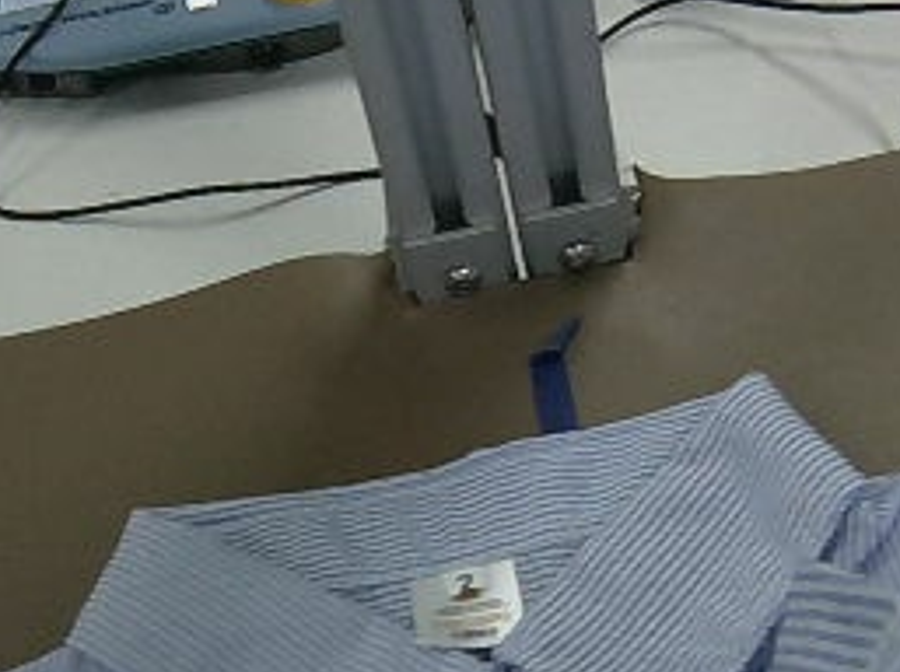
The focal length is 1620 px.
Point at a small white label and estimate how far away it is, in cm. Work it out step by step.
Location: (460, 607)
Edges: (415, 616), (519, 600)
Apparent size = sqrt((519 - 415)**2 + (616 - 600)**2) = 105 px
True size ~ 2.5 cm
Depth = focal length * true size / apparent size = 1620 * 2.5 / 105 = 38.6 cm
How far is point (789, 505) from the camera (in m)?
0.375
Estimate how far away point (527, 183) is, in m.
0.429
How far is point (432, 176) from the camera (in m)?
0.426
